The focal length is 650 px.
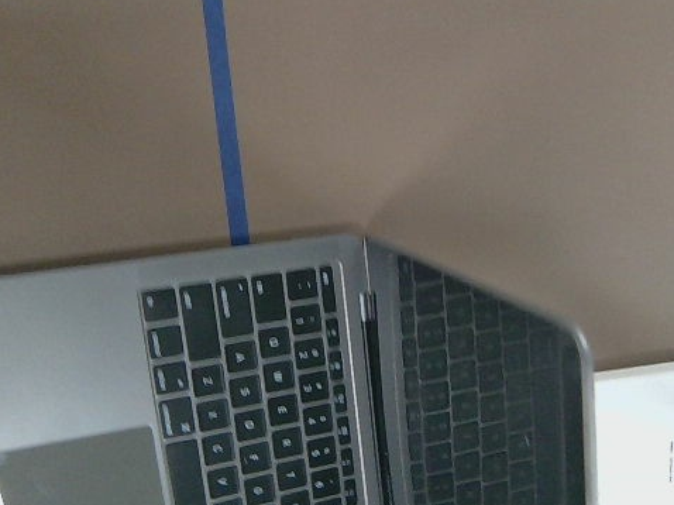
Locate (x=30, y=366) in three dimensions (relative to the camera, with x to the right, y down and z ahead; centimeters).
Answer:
(-15.5, 5.8, 34.2)

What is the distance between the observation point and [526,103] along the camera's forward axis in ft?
1.245

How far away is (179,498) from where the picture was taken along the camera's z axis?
0.368 meters

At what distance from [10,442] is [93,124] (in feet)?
0.553

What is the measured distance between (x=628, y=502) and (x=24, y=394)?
369 millimetres

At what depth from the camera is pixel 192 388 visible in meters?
0.361

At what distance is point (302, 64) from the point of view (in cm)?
35.1

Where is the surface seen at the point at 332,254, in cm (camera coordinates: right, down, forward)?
(-0.3, 0.1, 36.7)

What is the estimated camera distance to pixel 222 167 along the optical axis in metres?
0.349

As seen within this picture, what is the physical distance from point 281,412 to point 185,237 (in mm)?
112

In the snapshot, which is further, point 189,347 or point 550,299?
point 550,299

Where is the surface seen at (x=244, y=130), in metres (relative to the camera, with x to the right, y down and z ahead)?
(-0.049, -0.065, 0.349)

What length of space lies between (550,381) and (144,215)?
0.223m

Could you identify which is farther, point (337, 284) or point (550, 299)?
point (550, 299)

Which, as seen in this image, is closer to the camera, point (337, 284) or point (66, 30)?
point (66, 30)

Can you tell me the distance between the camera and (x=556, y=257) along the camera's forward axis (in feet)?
1.304

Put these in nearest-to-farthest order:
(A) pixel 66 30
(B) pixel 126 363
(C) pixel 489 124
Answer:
(A) pixel 66 30, (B) pixel 126 363, (C) pixel 489 124

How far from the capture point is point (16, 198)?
0.333m

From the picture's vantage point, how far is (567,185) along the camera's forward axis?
0.392 m

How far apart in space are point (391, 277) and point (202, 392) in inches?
4.74

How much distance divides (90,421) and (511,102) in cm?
29.2

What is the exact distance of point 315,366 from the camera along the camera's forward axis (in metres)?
0.372

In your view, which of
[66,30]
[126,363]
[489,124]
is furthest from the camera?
[489,124]
